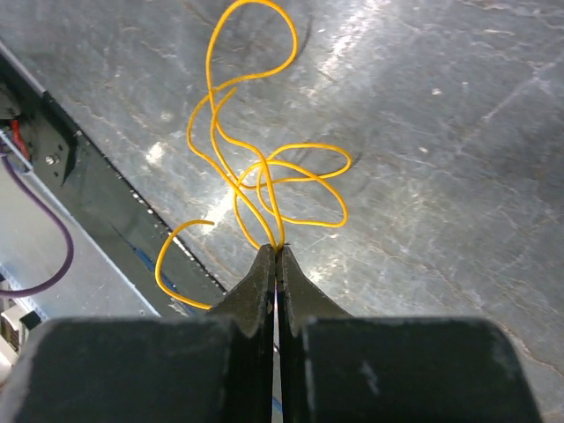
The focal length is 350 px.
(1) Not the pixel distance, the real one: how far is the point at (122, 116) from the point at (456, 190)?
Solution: ~9.2 inches
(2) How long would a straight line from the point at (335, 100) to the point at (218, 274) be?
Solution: ~6.9 inches
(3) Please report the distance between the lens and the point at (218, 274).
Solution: ~11.3 inches
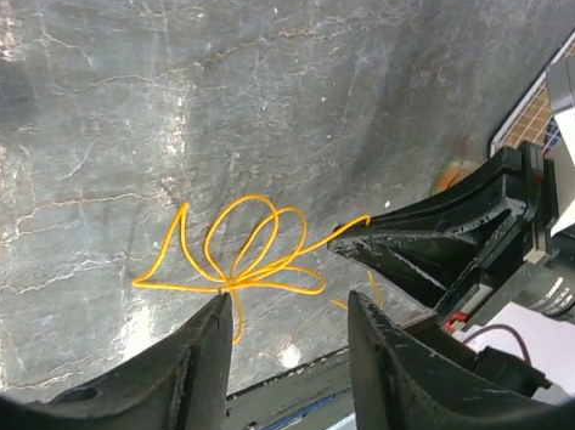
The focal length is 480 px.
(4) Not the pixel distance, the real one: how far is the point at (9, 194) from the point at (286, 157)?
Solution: ~5.6 inches
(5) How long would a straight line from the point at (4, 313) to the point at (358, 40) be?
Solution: ~8.8 inches
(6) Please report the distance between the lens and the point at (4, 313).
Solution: ~7.6 inches
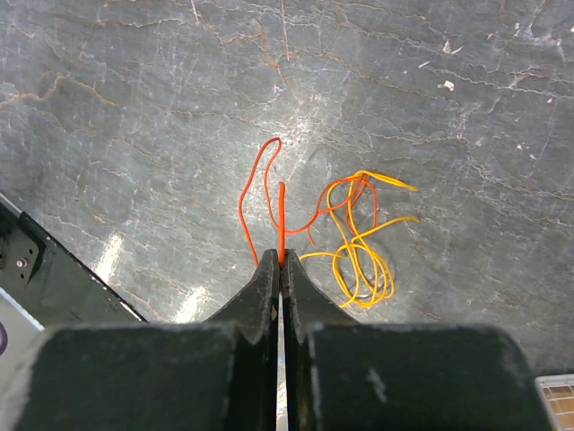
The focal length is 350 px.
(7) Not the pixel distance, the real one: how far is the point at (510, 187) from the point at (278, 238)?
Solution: ~7.2 inches
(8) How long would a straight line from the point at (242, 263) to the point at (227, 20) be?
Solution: ~8.3 inches
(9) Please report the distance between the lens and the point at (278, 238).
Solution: ~12.3 inches
